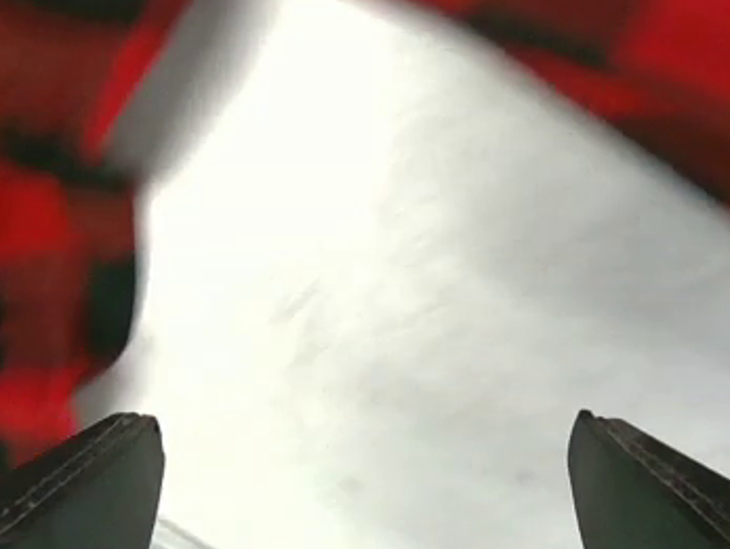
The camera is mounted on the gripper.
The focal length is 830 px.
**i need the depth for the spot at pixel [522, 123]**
roughly 9.0 inches

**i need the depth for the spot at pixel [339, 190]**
roughly 9.6 inches

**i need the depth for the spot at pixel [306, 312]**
roughly 10.2 inches

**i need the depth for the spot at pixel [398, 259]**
roughly 9.7 inches

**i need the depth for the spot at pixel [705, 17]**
roughly 7.7 inches

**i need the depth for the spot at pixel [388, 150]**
roughly 9.3 inches

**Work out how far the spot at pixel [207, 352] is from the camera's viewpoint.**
roughly 10.6 inches

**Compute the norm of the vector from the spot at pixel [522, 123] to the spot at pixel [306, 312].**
roughly 3.4 inches

